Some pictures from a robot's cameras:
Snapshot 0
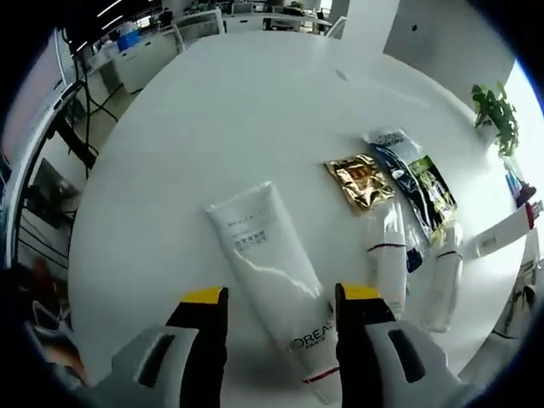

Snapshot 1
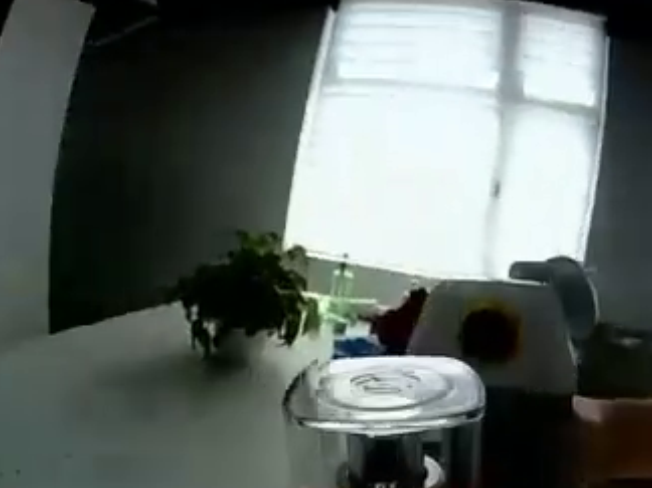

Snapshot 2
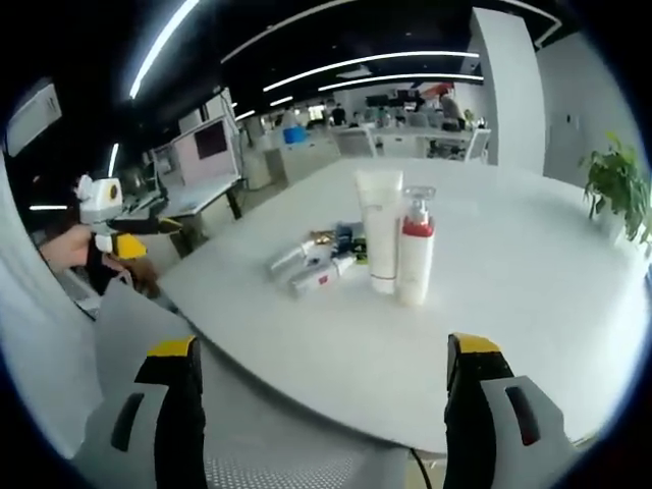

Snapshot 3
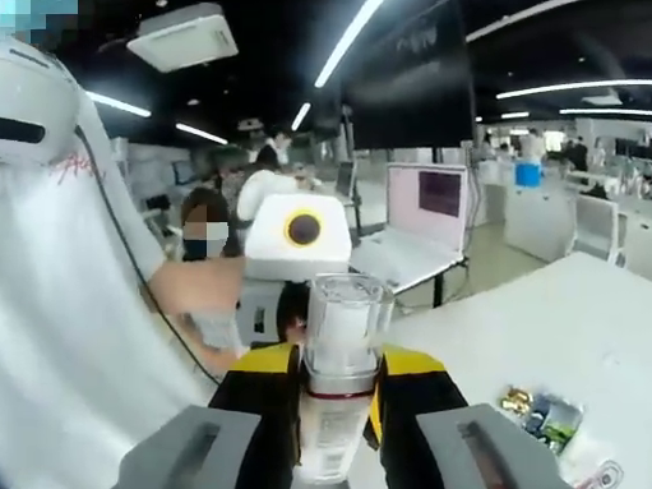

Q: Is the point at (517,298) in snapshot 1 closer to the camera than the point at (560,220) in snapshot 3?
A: yes
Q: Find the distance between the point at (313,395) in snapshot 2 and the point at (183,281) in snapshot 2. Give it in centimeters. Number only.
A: 44.2
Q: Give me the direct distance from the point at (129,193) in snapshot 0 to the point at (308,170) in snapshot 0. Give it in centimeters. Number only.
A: 20.1
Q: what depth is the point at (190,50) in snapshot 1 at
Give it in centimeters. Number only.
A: 297.7
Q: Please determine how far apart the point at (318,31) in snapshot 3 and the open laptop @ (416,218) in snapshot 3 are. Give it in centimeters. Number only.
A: 286.0
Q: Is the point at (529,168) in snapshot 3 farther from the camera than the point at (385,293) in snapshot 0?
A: yes
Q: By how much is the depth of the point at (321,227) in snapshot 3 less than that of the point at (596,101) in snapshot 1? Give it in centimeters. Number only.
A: 188.8
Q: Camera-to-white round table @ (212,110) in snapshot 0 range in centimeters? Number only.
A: 21.4
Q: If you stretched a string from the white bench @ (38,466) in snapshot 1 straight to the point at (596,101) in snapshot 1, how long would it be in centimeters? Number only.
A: 284.9
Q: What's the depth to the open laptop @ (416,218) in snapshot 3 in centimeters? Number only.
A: 81.2
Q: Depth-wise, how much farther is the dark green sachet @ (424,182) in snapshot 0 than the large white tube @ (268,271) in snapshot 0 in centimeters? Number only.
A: 5.5
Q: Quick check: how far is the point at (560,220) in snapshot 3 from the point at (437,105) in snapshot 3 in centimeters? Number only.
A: 228.4
